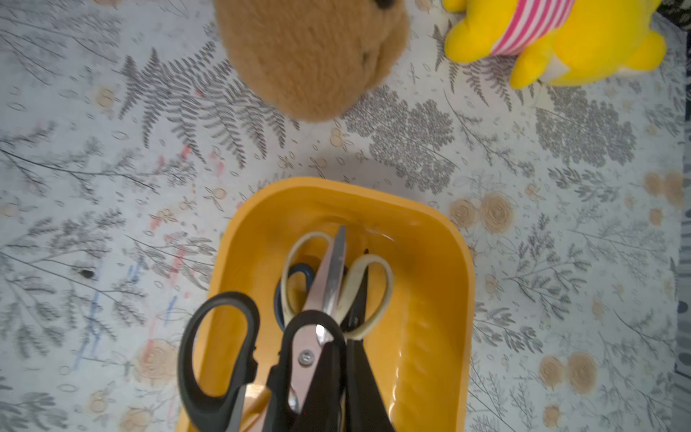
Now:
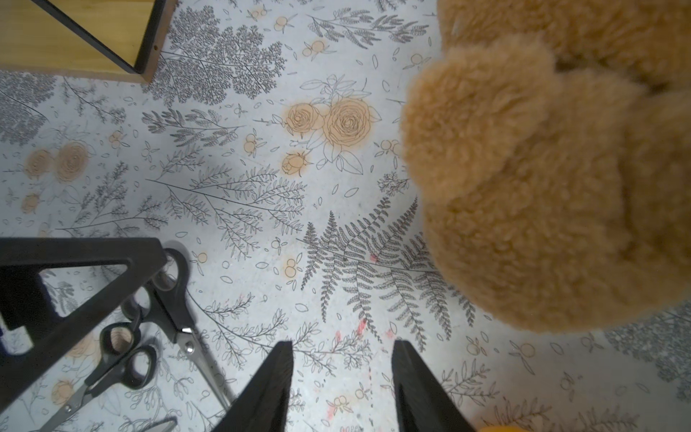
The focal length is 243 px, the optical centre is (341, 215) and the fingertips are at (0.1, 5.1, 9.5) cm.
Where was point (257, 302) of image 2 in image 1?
[62, 131]
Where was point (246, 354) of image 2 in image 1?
[50, 182]
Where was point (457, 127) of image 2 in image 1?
out of view
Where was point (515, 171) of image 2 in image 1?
out of view
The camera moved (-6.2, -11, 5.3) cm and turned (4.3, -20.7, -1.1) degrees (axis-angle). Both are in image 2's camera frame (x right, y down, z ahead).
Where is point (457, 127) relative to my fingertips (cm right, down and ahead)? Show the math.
Same point in image 1: out of view, so can't triangulate
Depth ≈ 9.7 cm
Right of the camera ≈ 4.6 cm
Down from the camera ≈ -3.3 cm
From the fingertips = (right, down, depth) - fingertips = (4.6, -3.3, 9.7) - (0.1, 5.1, 9.5) = (4.5, -8.4, 0.2) cm
Between the fingers? no
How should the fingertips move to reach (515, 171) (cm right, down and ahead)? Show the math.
Same point in image 1: out of view, so can't triangulate
Depth ≈ 9.4 cm
Right of the camera = (x - centre x) · depth / focal length = (515 - 341) · 9.4 / 243 = 6.7 cm
Down from the camera = (y - centre y) · depth / focal length = (171 - 215) · 9.4 / 243 = -1.7 cm
From the fingertips = (right, down, depth) - fingertips = (6.7, -1.7, 9.4) - (0.1, 5.1, 9.5) = (6.6, -6.8, -0.1) cm
Between the fingers? no
